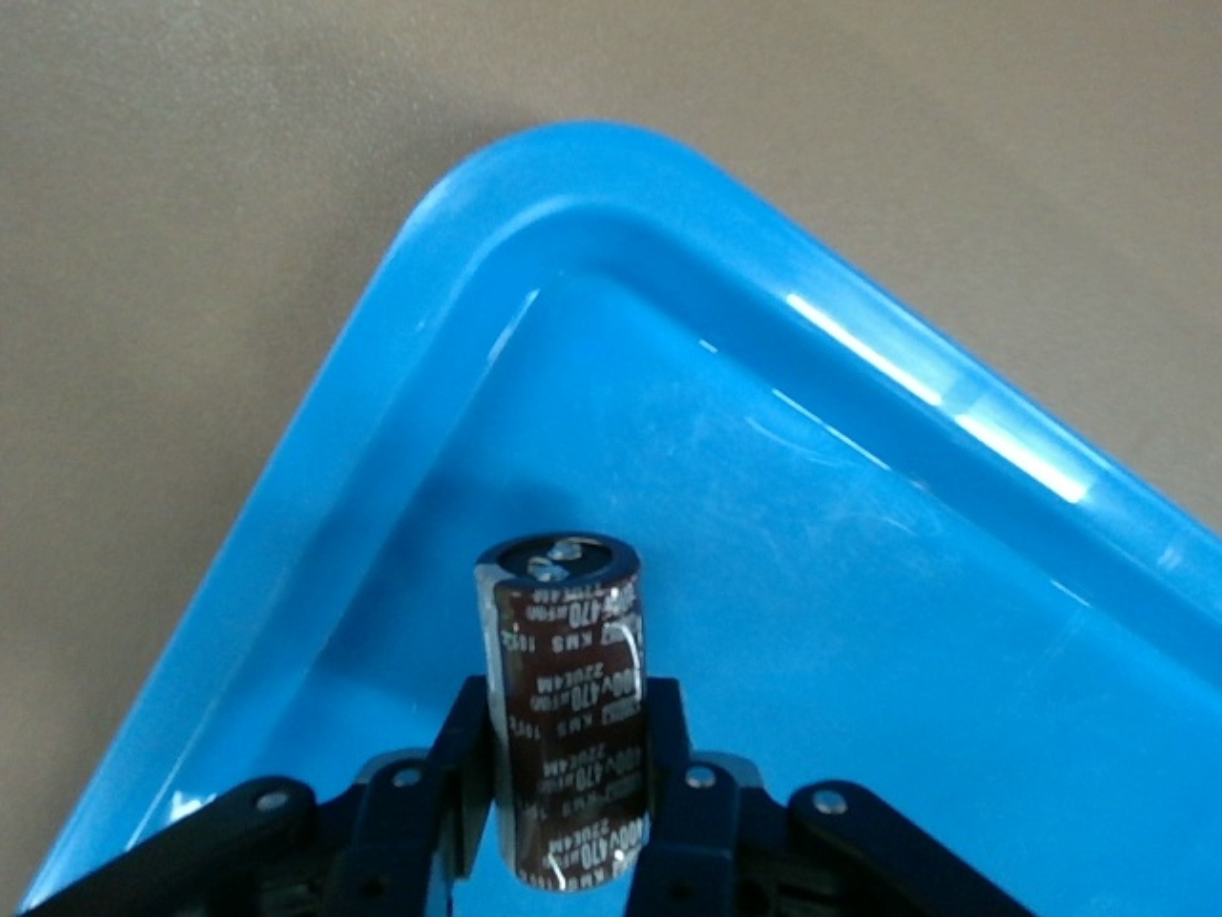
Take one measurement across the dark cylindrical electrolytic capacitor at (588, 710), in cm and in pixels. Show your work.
Real size ≈ 2.8 cm
Edges: (489, 716), (644, 708)
Size in the image = √((644 − 489)² + (716 − 708)²) = 155 px
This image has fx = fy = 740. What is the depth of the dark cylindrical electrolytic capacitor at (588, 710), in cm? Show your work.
Distance from the camera = focal length × real size / size in the image = 740 × 2.8 / 155 = 13.4 cm
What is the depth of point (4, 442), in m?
0.151
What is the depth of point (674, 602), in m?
0.168
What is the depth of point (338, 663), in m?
0.162
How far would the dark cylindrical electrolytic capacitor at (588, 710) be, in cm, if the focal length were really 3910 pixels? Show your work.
Distance from the camera = focal length × real size / size in the image = 3910 × 2.8 / 155 = 70.6 cm
